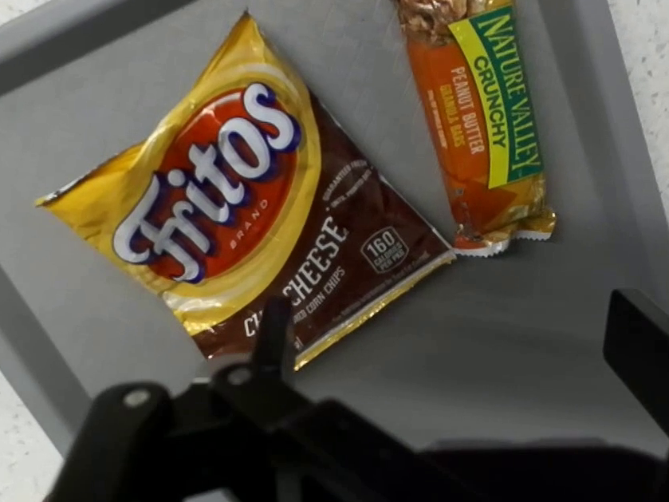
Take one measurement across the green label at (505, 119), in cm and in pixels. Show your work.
Actual size: about 6.5 cm
Edge pixels: (480, 15), (520, 179)
Size in pixels = sqrt((520 - 480)^2 + (179 - 15)^2) = 169 px
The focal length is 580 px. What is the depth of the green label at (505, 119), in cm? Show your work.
Distance = focal length * actual size / size in pixels = 580 * 6.5 / 169 = 22.3 cm
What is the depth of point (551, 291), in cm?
28.3
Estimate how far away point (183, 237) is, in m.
0.245
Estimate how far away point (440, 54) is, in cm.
22.4
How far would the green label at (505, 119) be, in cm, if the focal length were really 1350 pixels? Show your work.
Distance = focal length * actual size / size in pixels = 1350 * 6.5 / 169 = 51.9 cm
